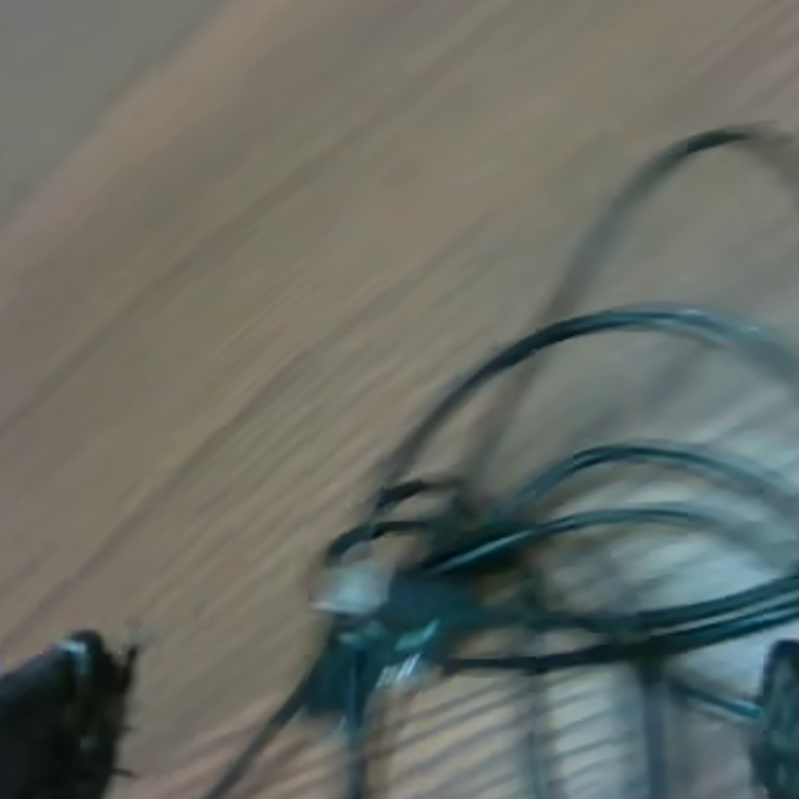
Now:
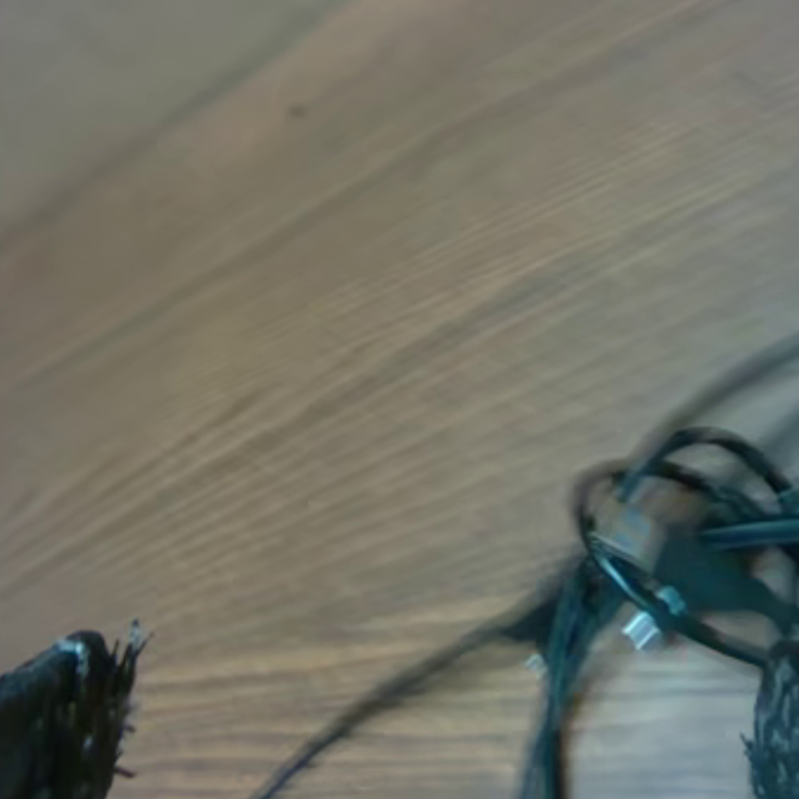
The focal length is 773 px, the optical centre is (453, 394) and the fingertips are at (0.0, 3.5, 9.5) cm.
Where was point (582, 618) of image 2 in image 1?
[357, 680]
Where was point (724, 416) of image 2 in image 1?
[430, 462]
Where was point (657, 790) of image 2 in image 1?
out of view
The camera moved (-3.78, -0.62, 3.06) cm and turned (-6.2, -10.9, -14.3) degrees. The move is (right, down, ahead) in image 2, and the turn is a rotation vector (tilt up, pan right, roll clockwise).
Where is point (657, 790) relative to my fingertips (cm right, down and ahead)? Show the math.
In image 1: out of view, so can't triangulate
Depth by eye: about 20.8 cm
Right of the camera = (x - centre x) * depth / focal length = (657 - 453) * 20.8 / 773 = 5.5 cm
Down from the camera = (y - centre y) * depth / focal length = (790 - 394) * 20.8 / 773 = 10.7 cm
Offset = (right, down, depth) - fingertips = (5.5, 10.7, 20.8) - (0.0, 3.5, 9.5) = (5.5, 7.2, 11.3) cm
Between the fingers? no
